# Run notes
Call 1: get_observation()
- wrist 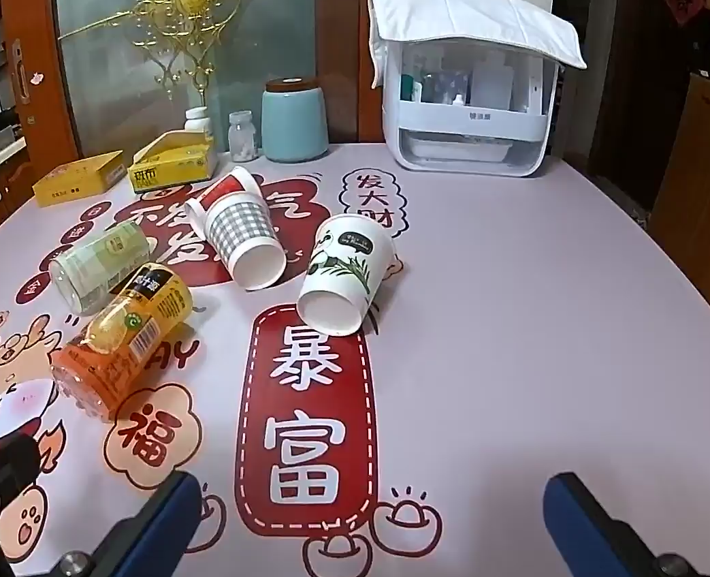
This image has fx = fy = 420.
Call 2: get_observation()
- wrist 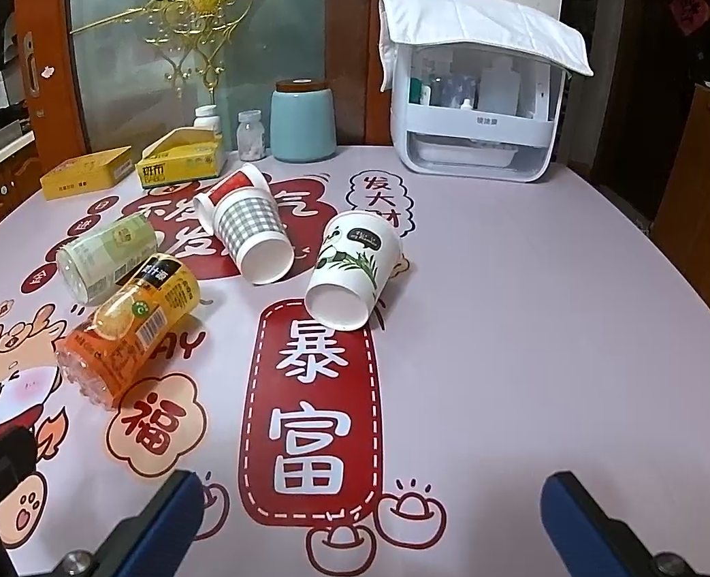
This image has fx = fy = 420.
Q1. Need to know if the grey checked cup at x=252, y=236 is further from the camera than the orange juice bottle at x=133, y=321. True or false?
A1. True

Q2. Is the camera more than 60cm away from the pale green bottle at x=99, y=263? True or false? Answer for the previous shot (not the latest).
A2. False

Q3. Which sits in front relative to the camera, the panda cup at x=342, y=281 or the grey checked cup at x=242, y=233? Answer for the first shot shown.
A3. panda cup

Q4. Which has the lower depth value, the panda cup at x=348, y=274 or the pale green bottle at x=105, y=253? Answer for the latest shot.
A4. panda cup

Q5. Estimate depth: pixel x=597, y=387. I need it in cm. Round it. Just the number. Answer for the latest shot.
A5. 30

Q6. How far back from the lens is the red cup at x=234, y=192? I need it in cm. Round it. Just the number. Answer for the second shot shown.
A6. 41

